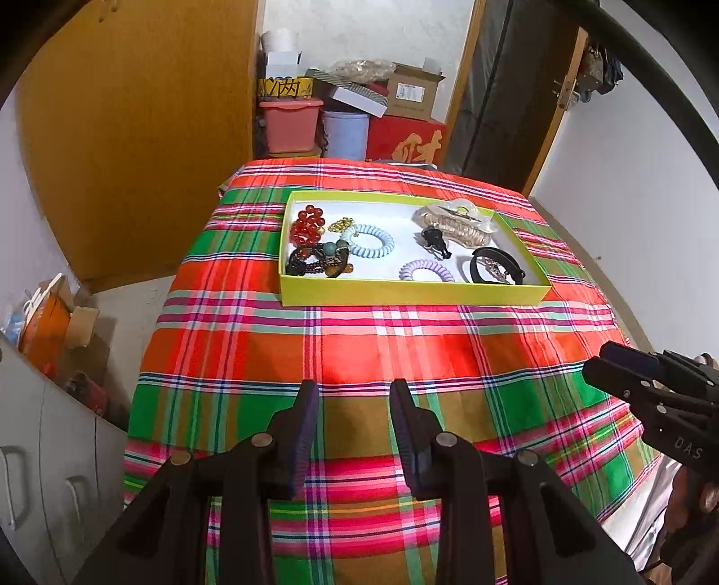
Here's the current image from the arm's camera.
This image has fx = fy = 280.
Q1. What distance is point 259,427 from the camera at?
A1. 16.0 cm.

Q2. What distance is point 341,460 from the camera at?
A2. 15.5 cm.

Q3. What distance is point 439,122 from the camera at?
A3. 104.8 cm.

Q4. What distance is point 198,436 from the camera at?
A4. 14.7 cm.

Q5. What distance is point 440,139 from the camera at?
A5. 109.5 cm.

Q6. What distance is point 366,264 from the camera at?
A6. 26.6 cm.

